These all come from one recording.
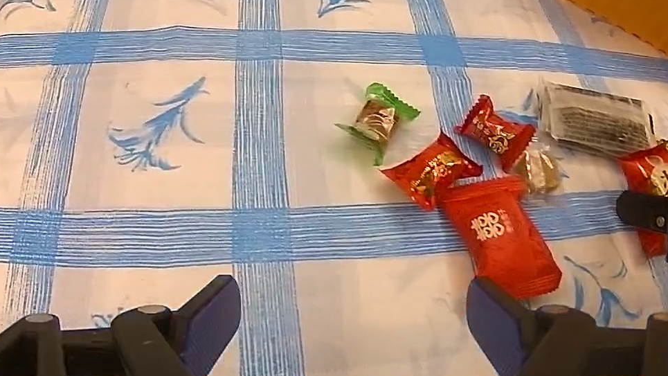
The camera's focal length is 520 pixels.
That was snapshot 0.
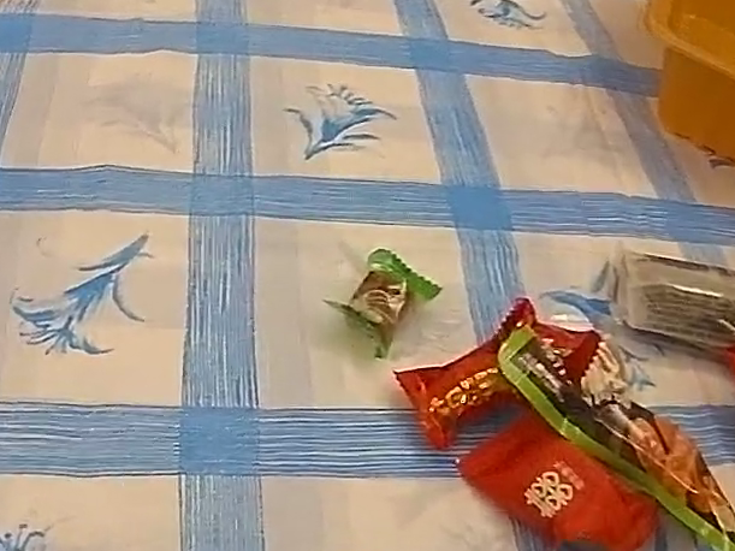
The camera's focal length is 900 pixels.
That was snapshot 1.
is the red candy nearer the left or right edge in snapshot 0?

right

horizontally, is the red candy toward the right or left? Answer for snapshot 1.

right

